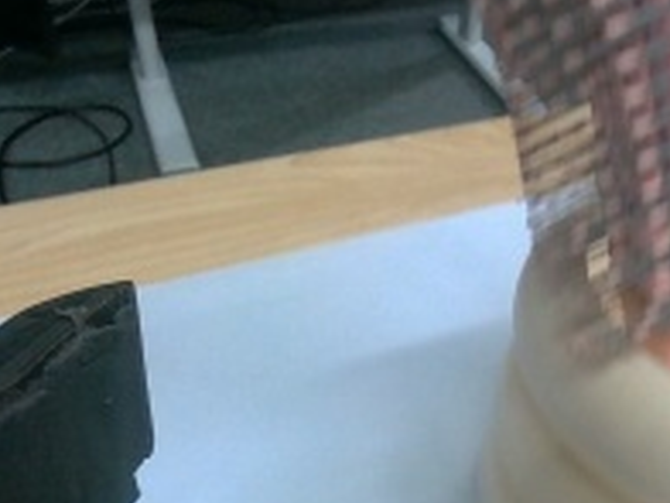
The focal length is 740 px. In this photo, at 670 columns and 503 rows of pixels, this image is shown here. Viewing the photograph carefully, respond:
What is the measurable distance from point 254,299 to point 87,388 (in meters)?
0.217

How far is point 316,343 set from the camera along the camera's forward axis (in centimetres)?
27.5

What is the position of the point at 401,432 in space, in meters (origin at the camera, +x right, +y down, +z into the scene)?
(0.023, 0.060, 0.244)

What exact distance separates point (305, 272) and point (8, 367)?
236 mm

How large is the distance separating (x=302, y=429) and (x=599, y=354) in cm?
12.7

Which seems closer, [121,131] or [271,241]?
[271,241]

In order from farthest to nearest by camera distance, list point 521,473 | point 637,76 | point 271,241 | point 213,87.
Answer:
point 213,87 → point 271,241 → point 521,473 → point 637,76

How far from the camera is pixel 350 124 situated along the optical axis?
157.6cm

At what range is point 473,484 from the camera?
229 millimetres

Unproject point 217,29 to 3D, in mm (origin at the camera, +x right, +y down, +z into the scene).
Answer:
(-278, -539, 1897)

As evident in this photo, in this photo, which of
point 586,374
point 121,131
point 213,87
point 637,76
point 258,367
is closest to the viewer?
point 637,76

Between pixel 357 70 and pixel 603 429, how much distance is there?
167.6 cm

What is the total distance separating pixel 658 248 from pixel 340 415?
15.3cm

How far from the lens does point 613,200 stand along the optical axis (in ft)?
0.391

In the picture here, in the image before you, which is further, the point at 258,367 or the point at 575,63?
the point at 258,367

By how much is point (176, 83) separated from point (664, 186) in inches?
65.39

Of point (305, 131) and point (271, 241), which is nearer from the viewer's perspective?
point (271, 241)

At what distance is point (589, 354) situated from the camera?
0.476 feet

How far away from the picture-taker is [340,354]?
10.69 inches

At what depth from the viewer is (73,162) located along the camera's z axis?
57.81 inches

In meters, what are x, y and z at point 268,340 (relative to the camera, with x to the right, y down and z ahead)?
(-0.023, 0.033, 0.278)

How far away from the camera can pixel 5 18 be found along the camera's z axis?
149.2cm

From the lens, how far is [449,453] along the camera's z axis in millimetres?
238
